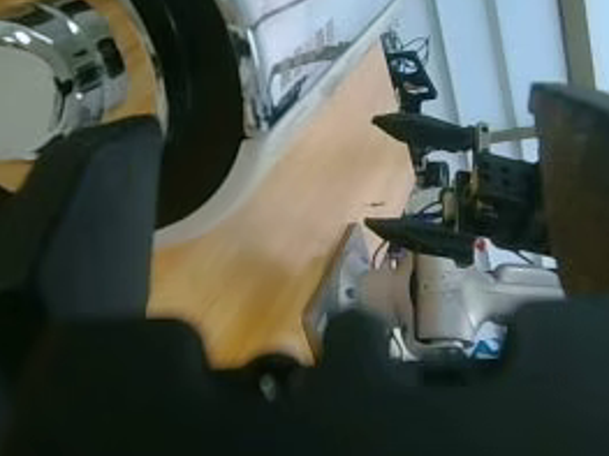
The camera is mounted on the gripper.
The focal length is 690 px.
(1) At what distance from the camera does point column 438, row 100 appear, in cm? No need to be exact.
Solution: Depth: 270 centimeters.
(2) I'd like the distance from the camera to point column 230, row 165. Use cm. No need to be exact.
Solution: About 16 centimeters.
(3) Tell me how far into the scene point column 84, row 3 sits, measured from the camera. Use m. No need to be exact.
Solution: It's 0.13 meters away.
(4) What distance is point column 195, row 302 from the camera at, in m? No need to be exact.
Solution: The camera is 0.51 meters from point column 195, row 302.
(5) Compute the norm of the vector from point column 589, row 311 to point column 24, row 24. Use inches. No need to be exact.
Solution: ~4 inches
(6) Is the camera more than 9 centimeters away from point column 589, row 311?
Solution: nope
